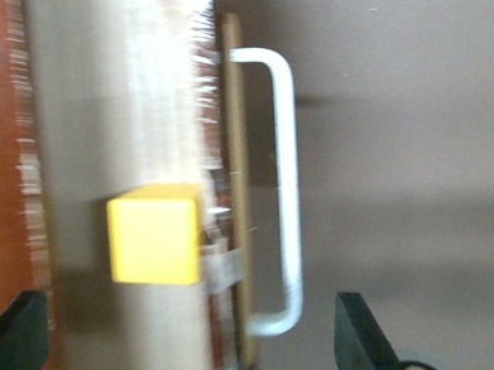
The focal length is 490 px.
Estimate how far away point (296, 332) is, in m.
0.429
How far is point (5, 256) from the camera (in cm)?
25.3
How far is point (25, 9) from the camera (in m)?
0.249
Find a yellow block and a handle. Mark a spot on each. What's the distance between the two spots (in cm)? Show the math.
Yellow block: at (152, 219), depth ≈ 27.5 cm
Handle: at (276, 323), depth ≈ 27.7 cm
Offset across the image ≈ 9.2 cm
Depth offset = 27.7 - 27.5 = 0.2 cm
Total distance = sqrt(offset across the image^2 + depth offset^2) = sqrt(9.2^2 + 0.2^2) = 9.2 cm
